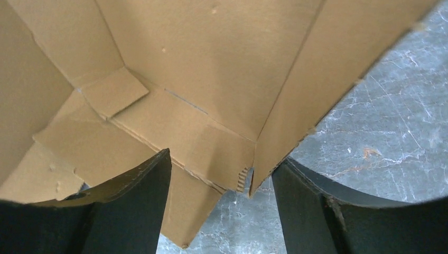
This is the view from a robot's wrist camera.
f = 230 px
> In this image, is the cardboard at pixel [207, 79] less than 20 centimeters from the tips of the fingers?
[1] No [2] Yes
2
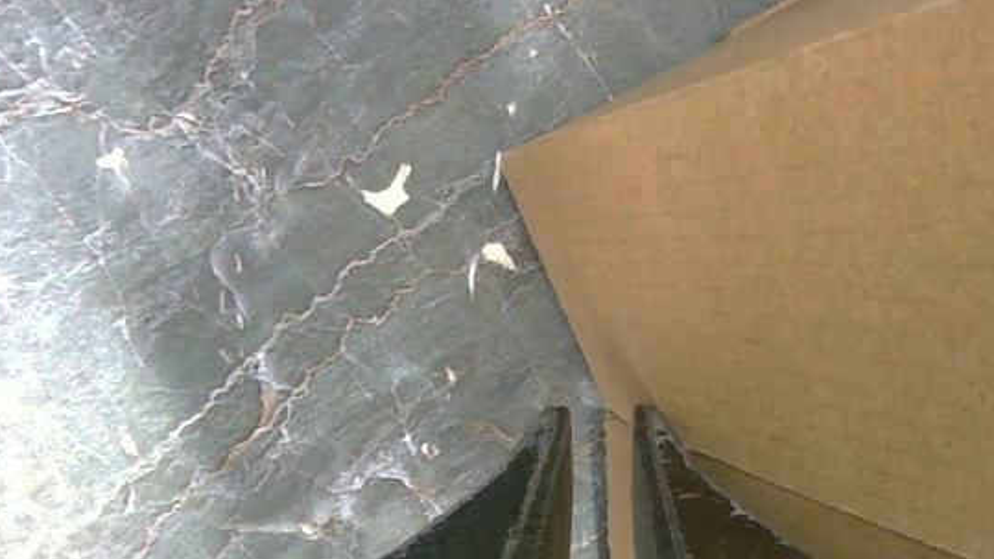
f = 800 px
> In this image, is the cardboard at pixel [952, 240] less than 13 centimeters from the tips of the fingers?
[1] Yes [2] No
1
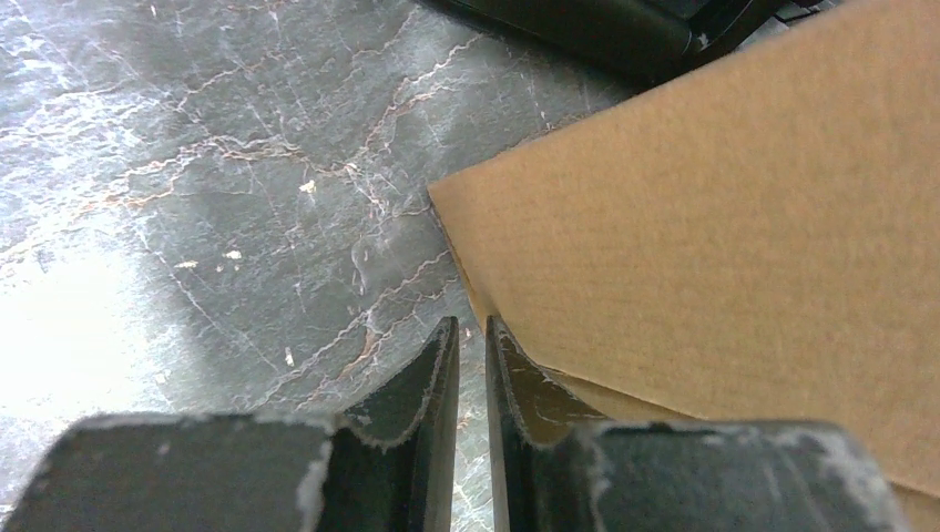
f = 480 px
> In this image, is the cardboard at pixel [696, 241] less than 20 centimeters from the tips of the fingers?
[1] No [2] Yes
2
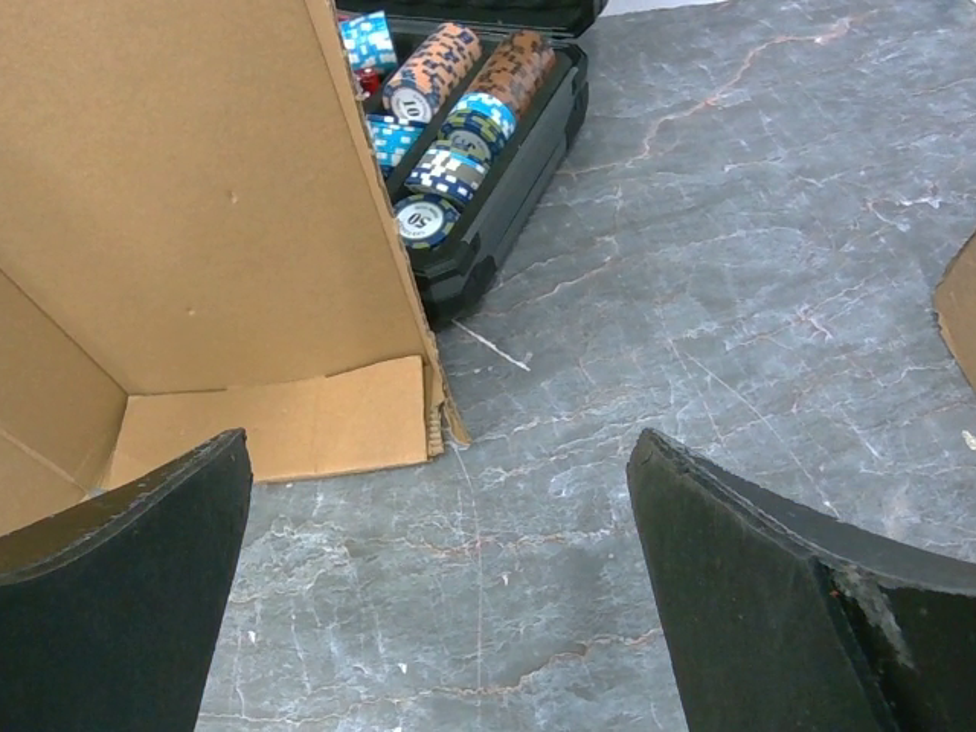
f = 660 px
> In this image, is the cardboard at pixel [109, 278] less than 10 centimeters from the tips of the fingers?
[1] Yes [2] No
2
